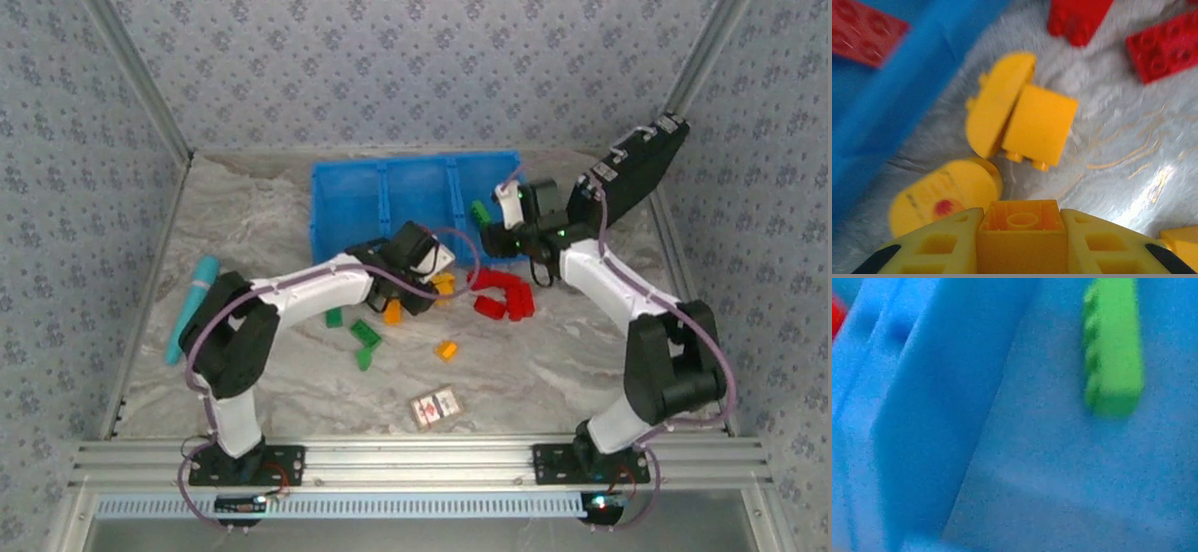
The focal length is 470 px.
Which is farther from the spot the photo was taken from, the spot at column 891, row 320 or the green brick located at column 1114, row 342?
the green brick located at column 1114, row 342

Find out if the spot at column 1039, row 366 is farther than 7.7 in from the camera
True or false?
true

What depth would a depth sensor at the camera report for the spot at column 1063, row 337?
about 10.1 in

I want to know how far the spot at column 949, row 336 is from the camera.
about 6.4 in

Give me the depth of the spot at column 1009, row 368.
about 9.9 in

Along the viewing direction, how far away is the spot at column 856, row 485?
about 5.6 in

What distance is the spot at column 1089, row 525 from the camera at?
about 8.6 in

